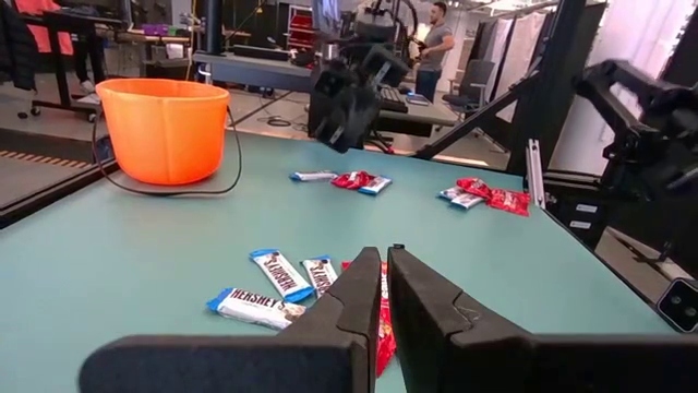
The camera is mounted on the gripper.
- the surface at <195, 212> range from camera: 46 cm
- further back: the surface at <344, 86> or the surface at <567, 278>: the surface at <344, 86>
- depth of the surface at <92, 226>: 40 cm
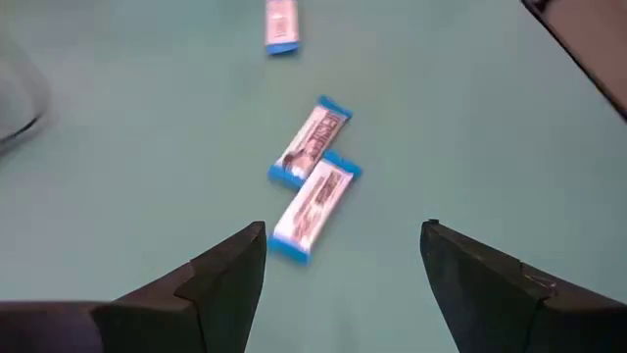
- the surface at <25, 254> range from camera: 23 cm
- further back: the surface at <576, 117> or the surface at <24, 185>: the surface at <576, 117>
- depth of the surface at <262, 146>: 28 cm
